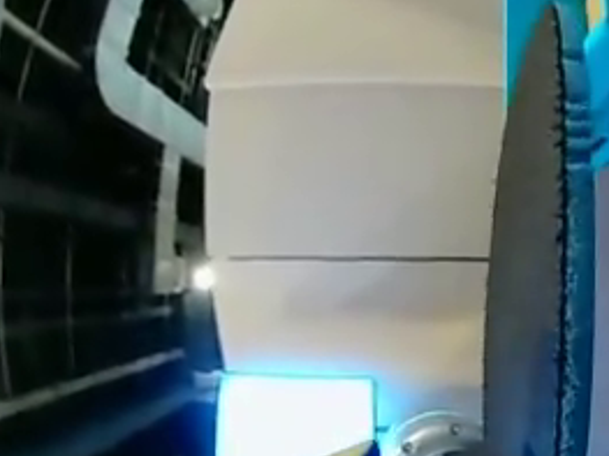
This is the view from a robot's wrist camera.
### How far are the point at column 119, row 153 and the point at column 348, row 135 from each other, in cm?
About 431.0 cm apart.

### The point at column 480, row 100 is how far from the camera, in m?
It's roughly 1.684 m from the lens.

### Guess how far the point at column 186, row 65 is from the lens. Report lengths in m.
The camera is 6.200 m from the point at column 186, row 65.

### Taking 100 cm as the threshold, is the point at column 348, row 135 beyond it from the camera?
yes

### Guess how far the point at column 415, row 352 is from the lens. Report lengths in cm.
Somewhere near 185.2 cm.

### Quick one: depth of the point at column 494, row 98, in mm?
I'd estimate 1670 mm.

